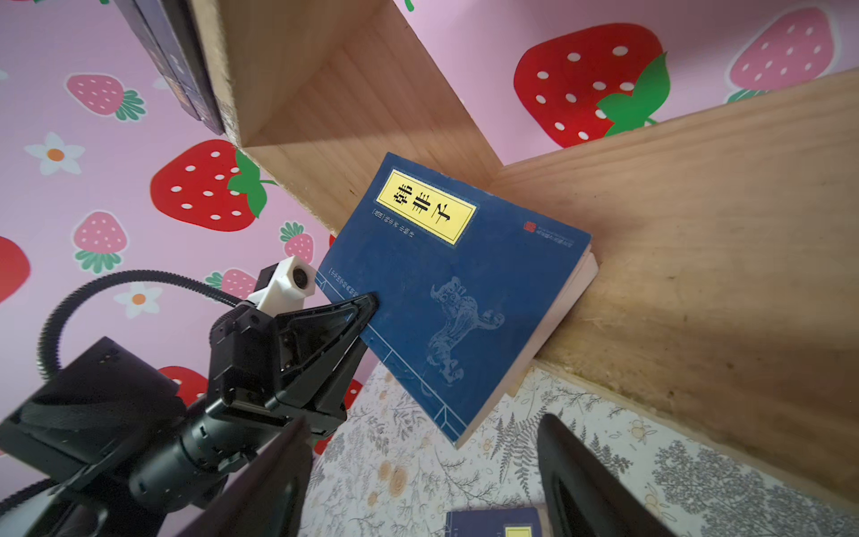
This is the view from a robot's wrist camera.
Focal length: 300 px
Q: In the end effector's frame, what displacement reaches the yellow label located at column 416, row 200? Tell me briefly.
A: Move the gripper 4 millimetres to the left, 22 millimetres up and 169 millimetres forward.
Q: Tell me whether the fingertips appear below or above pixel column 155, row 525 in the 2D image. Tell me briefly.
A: In the 2D image, the fingertips are above pixel column 155, row 525.
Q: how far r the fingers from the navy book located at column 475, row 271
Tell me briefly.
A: 109 millimetres from the fingertips.
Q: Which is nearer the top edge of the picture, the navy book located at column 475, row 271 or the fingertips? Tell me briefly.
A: The navy book located at column 475, row 271 is nearer the top of the picture than the fingertips.
